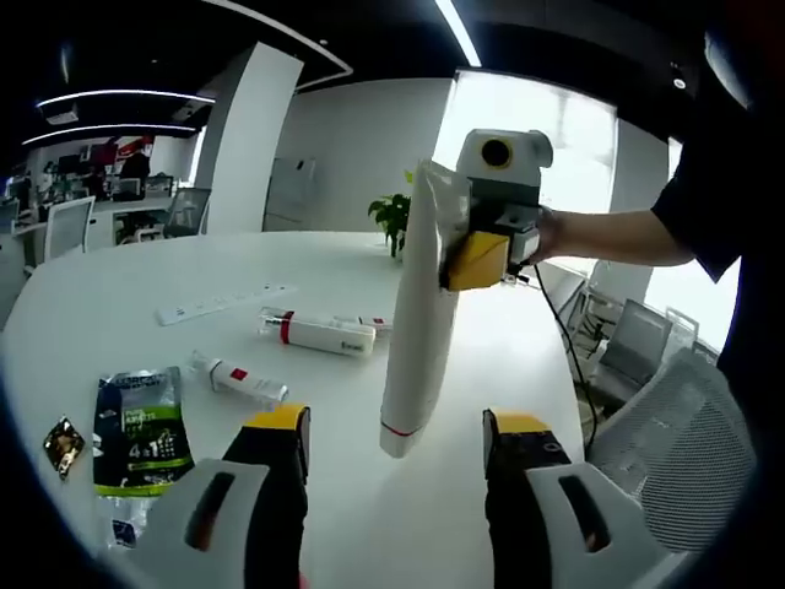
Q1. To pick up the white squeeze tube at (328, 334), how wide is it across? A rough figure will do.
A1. 5 centimeters.

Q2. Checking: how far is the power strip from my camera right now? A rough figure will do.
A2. 30 centimeters.

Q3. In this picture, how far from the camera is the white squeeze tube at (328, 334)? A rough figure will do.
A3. 33 centimeters.

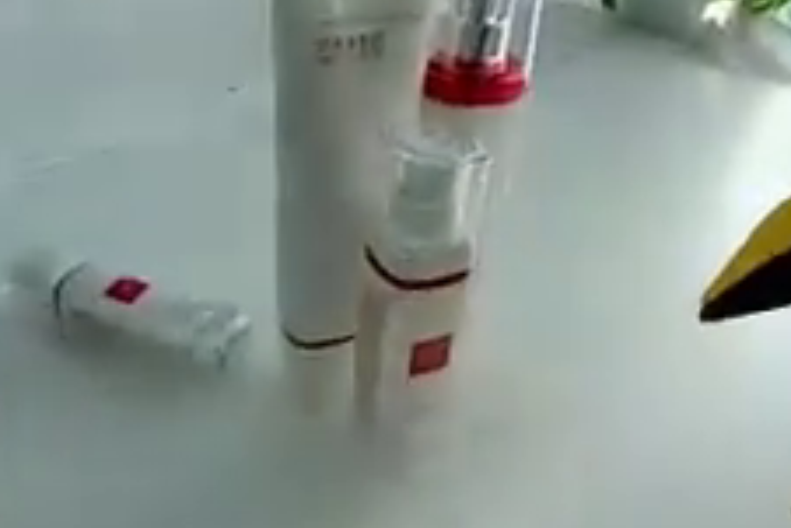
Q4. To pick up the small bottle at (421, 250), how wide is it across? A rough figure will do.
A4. 3 centimeters.

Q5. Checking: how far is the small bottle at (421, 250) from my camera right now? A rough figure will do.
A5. 21 centimeters.

